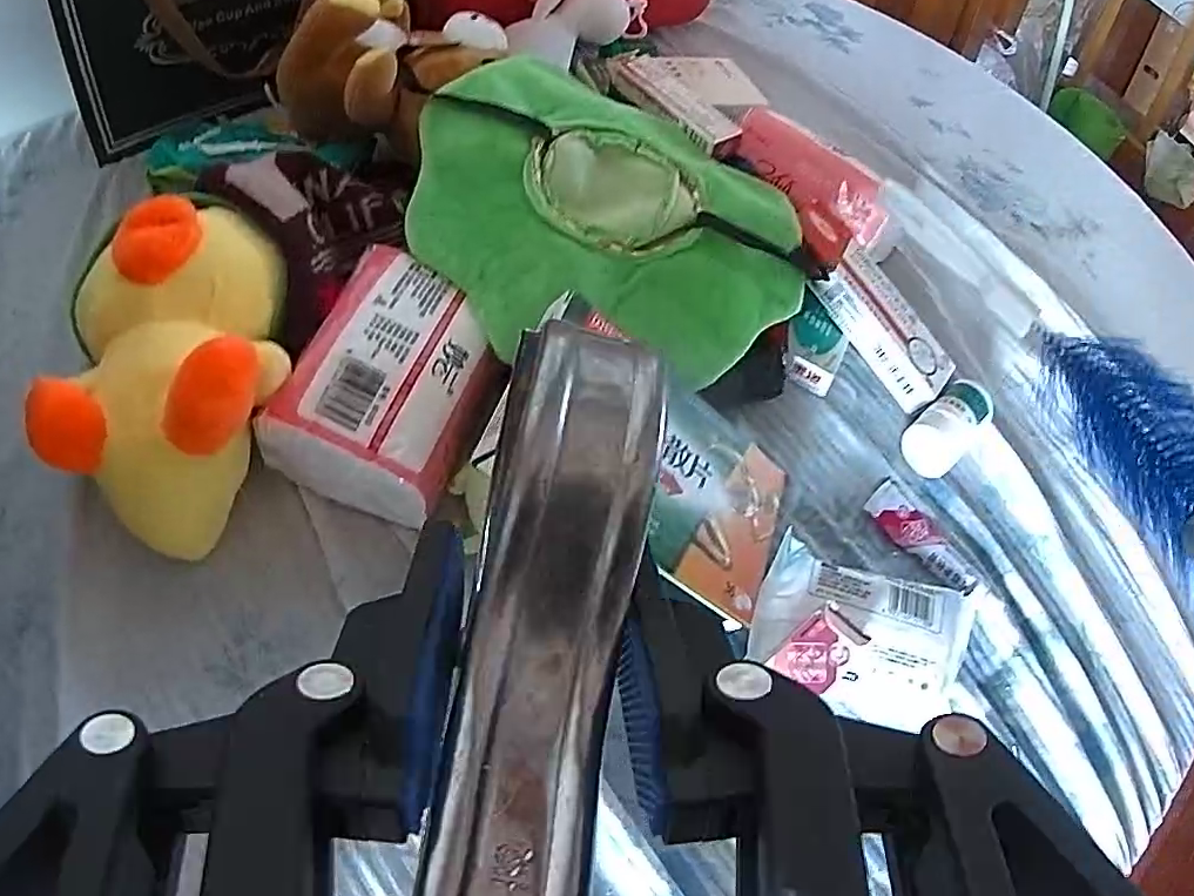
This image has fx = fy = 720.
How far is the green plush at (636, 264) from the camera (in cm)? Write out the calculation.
Physical span ≈ 19.5 cm
Edges: (421, 163), (767, 326)
Apparent span = sqrt((767 - 421)^2 + (326 - 163)^2) = 382 px
Distance from the camera = focal length * physical span / apparent span = 720 * 19.5 / 382 = 36.8 cm
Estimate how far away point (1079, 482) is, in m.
0.358
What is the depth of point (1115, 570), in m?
0.319
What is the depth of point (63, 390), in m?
0.259
